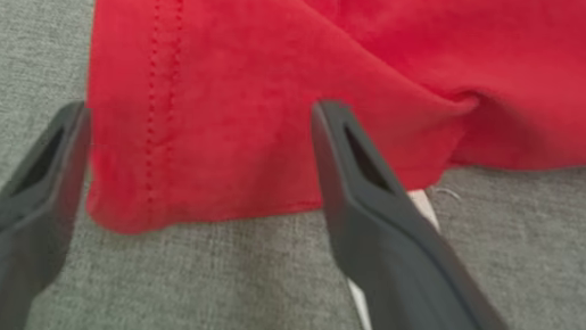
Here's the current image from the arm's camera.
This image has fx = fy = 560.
<question>How much distance separates the camera from pixel <365, 43>?</question>
<answer>153 millimeters</answer>
<question>How much distance separates the camera from pixel <199, 83>?</question>
<answer>121 millimeters</answer>
<question>How much distance separates the camera from pixel <561, 16>?</question>
<answer>162 millimeters</answer>
